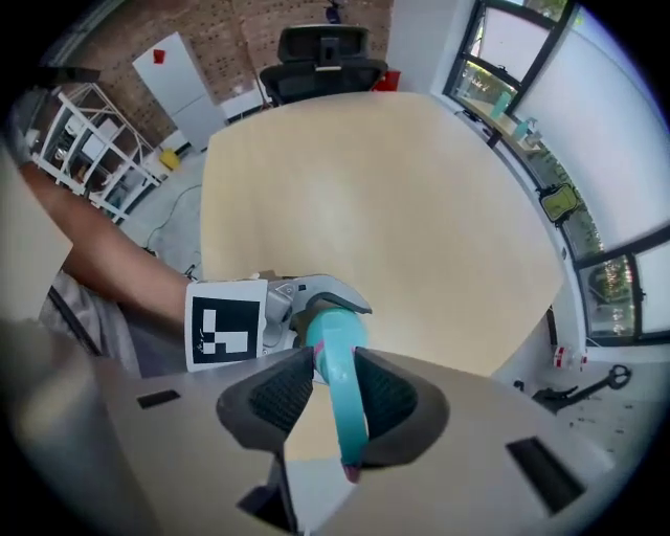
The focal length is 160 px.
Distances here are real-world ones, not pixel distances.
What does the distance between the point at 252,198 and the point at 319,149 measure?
0.222 meters

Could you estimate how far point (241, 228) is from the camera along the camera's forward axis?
322mm

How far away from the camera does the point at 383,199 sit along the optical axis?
32.1cm

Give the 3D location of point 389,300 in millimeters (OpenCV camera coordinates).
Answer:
(102, 51, 274)

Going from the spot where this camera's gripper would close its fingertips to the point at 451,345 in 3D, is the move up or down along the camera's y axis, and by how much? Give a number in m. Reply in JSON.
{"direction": "down", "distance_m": 0.085}

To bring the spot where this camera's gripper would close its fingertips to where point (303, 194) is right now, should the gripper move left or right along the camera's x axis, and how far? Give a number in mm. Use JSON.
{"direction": "left", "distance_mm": 62}

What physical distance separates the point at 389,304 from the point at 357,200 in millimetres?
224

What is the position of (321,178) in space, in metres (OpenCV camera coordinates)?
(-0.028, -0.222, 0.339)

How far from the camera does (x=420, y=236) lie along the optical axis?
11.78 inches

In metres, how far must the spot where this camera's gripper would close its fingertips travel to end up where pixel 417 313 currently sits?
0.224

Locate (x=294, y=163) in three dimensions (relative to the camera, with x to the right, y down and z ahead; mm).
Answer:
(-100, -280, 354)

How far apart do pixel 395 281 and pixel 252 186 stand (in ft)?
1.307

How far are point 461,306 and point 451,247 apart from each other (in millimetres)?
122

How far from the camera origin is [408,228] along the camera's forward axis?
0.998ft

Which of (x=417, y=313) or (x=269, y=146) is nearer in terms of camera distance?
(x=417, y=313)

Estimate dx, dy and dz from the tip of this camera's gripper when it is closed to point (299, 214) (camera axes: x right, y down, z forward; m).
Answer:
(-0.065, -0.178, 0.215)

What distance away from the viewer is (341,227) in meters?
0.311

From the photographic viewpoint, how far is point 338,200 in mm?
324

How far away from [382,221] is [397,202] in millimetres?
63

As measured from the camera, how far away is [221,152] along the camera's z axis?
38.8cm

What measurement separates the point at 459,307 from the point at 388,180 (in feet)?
1.037

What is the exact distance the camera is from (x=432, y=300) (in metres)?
0.266

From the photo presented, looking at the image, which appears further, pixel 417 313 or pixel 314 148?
pixel 314 148

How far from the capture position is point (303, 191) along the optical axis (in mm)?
334
